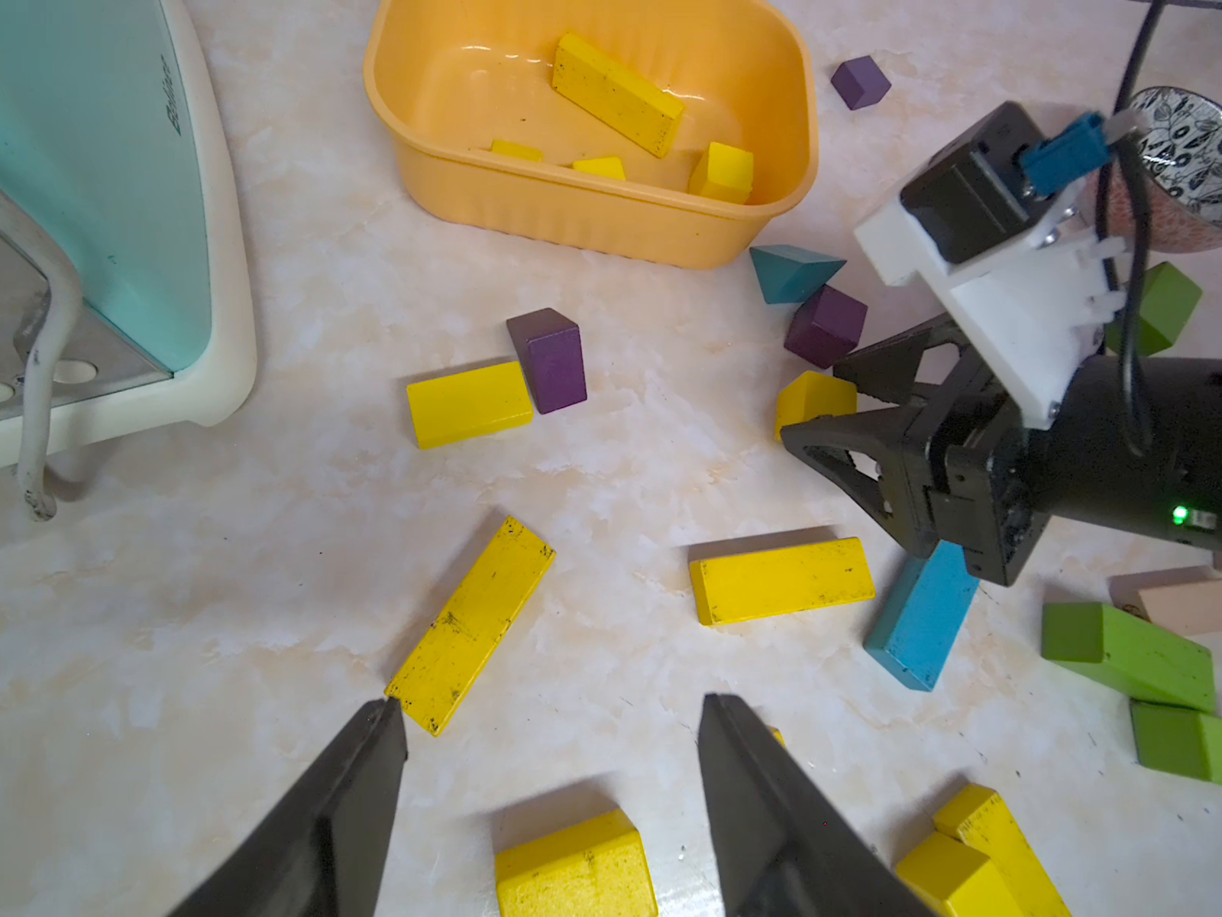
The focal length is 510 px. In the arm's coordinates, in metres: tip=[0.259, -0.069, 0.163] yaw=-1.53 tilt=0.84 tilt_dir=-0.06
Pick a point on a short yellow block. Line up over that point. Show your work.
Short yellow block: pixel (575, 866)
Spot straight below the gripper: (509, 680)
Offset right in the picture ~ 0.026 m
Offset up in the picture ~ -0.060 m
Picture right, in the arm's axes = (cos(yaw), sin(yaw)) = (cos(-1.53), sin(-1.53)) = (0.041, -0.999)
Picture up, in the arm's axes = (-sin(yaw), cos(yaw)) = (0.999, 0.041)
Move = offset right * picture right + offset up * picture up = 0.026 * (0.041, -0.999) + (-0.060) * (0.999, 0.041) = (-0.059, -0.028) m
Target = tip + move = (0.259, -0.069) + (-0.059, -0.028) = (0.200, -0.097) m
Length of the move = sqrt((-0.059)**2 + (-0.028)**2) = 0.065 m
Lined up already (within 0.02 m)? 0.065 >= 0.02, so no
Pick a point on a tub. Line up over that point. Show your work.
Tub: pixel (562, 210)
Spot straight below the gripper: (509, 680)
Offset right in the picture ~ 0.021 m
Offset up in the picture ~ 0.222 m
Picture right, in the arm's axes = (cos(yaw), sin(yaw)) = (cos(-1.53), sin(-1.53)) = (0.041, -0.999)
Picture up, in the arm's axes = (-sin(yaw), cos(yaw)) = (0.999, 0.041)
Move = offset right * picture right + offset up * picture up = 0.021 * (0.041, -0.999) + 0.222 * (0.999, 0.041) = (0.223, -0.012) m
Target = tip + move = (0.259, -0.069) + (0.223, -0.012) = (0.482, -0.081) m
Length of the move = sqrt(0.223**2 + (-0.012)**2) = 0.223 m
Lined up already (within 0.02 m)? 0.223 >= 0.02, so no
